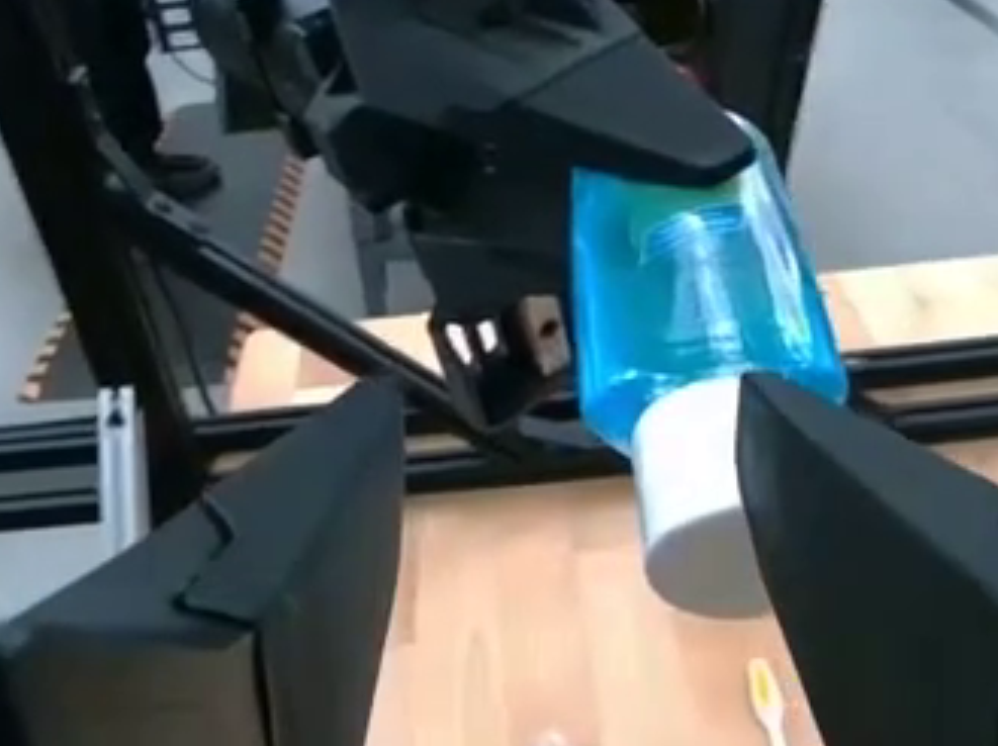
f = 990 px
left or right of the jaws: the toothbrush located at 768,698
right

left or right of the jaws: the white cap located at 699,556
right

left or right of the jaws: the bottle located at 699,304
right

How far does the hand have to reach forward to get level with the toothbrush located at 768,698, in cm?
27.9

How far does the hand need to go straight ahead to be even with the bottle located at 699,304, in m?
0.029

